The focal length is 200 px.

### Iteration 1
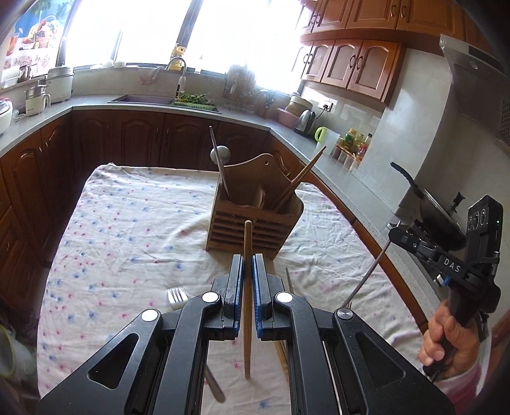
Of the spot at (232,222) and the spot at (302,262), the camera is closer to the spot at (232,222).
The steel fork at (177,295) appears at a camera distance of 26.7 cm.
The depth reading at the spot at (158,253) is 32.2 cm.
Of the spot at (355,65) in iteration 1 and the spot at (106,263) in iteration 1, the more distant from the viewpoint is the spot at (355,65) in iteration 1.
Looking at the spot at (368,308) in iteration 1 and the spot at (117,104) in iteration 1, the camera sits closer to the spot at (368,308) in iteration 1.

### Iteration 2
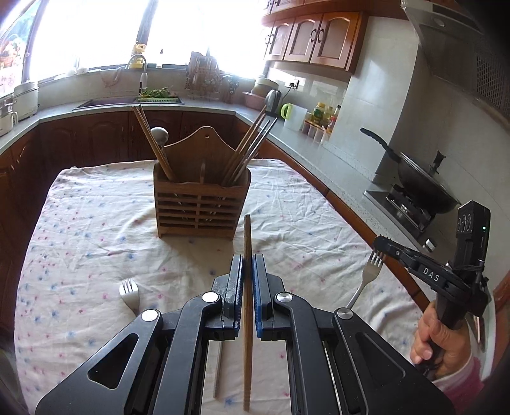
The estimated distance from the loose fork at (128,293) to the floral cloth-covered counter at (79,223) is 20.2 cm.
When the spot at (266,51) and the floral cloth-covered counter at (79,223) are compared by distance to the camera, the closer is the floral cloth-covered counter at (79,223).
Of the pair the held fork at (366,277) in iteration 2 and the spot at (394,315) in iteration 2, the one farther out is the spot at (394,315) in iteration 2.
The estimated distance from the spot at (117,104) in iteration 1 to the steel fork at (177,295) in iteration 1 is 125.6 cm.
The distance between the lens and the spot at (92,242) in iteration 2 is 27.1 cm.
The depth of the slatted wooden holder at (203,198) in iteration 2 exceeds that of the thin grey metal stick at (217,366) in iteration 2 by 11.7 cm.
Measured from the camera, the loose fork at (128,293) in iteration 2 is 22.0 cm away.
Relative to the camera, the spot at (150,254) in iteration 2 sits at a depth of 29.5 cm.
